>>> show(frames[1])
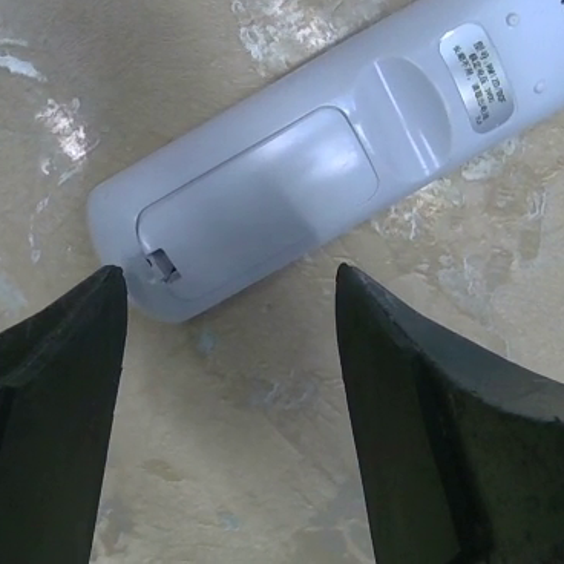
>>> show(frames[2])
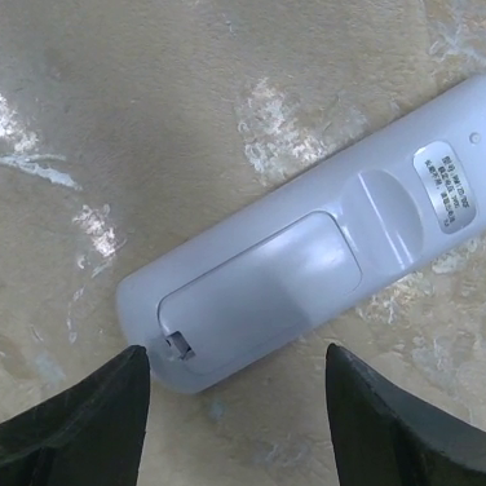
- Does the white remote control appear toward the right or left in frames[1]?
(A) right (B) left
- (A)
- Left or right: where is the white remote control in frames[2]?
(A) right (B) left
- (A)
